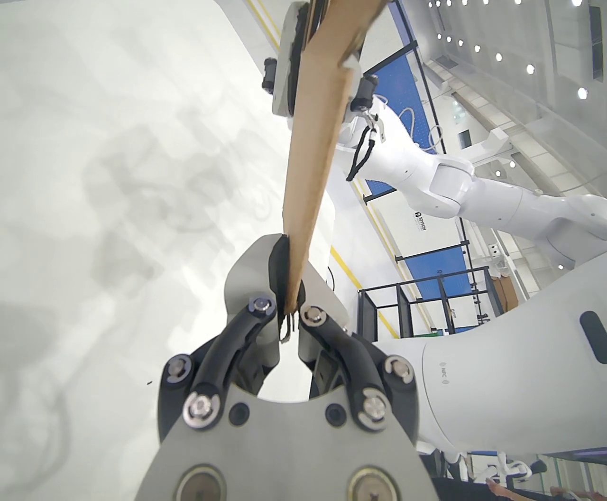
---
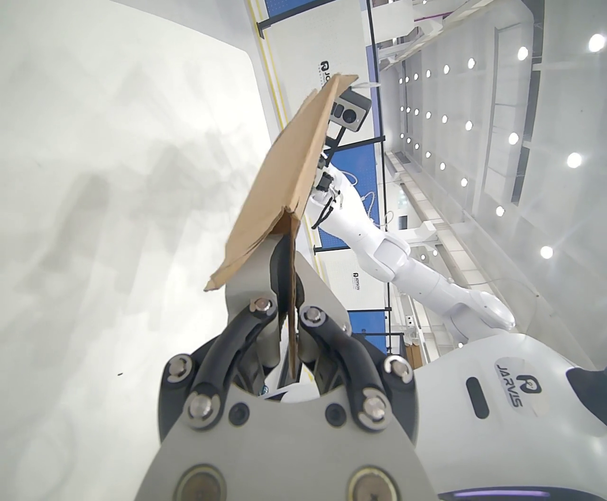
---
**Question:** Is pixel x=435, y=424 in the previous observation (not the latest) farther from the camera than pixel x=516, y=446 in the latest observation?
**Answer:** yep

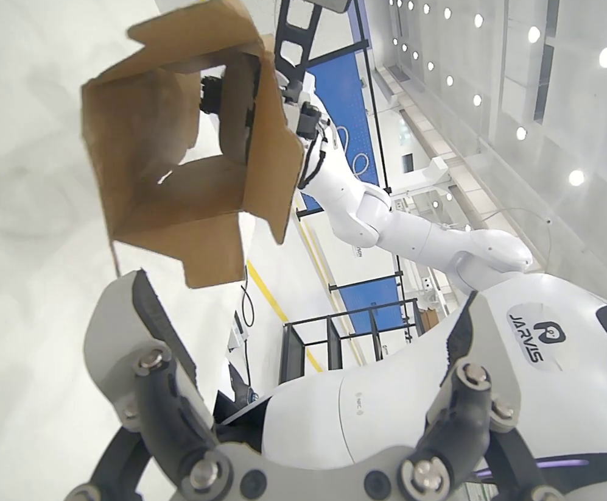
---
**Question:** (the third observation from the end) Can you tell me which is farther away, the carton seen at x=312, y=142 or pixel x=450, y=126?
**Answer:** pixel x=450, y=126

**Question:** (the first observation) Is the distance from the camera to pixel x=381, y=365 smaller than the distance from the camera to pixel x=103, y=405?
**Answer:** yep

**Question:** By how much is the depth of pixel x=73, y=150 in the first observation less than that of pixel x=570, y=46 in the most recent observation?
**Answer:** 288.7 centimeters

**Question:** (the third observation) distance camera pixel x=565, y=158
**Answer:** 357.5 centimeters

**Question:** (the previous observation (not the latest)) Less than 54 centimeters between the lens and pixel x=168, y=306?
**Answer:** yep

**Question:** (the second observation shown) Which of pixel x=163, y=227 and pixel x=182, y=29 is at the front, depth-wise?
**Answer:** pixel x=163, y=227

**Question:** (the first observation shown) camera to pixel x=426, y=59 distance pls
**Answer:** 511.0 centimeters

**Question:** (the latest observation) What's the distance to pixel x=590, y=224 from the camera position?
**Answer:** 343.9 centimeters

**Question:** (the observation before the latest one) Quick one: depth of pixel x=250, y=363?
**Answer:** 8.4 centimeters

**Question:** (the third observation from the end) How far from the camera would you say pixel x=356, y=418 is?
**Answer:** 5.5 centimeters

